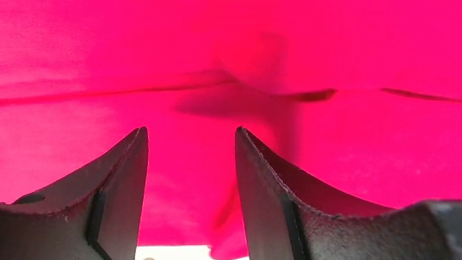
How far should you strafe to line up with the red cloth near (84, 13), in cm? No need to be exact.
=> 5 centimetres left.
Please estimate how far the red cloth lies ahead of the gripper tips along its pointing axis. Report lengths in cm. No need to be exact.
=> 4 centimetres.
